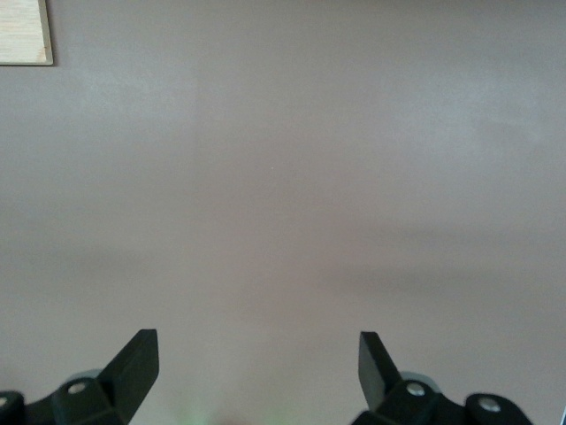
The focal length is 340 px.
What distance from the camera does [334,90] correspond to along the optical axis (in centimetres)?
54.3

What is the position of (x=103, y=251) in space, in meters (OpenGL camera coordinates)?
(-0.318, -0.065, -0.596)

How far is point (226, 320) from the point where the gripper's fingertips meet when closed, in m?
0.494

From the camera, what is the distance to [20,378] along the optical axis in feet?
2.127

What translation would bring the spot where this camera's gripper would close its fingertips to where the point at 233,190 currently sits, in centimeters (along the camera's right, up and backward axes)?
(-7.5, 9.8, -41.2)

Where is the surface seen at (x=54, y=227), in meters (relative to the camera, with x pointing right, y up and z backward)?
(-0.398, -0.023, -0.584)

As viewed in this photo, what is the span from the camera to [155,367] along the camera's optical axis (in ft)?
0.489

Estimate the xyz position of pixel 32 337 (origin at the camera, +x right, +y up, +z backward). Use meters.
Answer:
(-0.470, -0.230, -0.630)

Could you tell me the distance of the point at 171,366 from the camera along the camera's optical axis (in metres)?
0.649

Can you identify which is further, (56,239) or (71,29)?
(56,239)

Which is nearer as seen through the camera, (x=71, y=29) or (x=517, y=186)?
(x=71, y=29)

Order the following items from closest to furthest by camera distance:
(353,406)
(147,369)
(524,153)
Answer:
(147,369), (524,153), (353,406)

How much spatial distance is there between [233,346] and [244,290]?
0.116 meters

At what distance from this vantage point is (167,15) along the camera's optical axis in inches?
20.27

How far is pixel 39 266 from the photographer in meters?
0.599

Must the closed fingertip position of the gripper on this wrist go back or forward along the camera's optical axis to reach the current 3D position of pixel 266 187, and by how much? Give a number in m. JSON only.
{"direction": "forward", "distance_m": 0.412}

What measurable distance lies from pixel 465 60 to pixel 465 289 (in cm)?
39.2

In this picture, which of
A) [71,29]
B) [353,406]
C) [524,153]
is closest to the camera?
[71,29]

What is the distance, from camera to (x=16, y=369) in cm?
64.4

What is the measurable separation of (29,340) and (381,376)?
747 mm

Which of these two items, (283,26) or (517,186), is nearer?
(283,26)

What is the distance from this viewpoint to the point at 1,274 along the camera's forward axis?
0.601 m

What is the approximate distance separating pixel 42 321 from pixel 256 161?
1.619ft

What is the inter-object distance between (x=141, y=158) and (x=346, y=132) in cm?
34.0

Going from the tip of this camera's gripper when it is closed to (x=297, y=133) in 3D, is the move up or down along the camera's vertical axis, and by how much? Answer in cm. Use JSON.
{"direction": "up", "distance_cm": 19.1}

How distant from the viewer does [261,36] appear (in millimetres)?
524

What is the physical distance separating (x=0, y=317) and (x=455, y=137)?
862mm
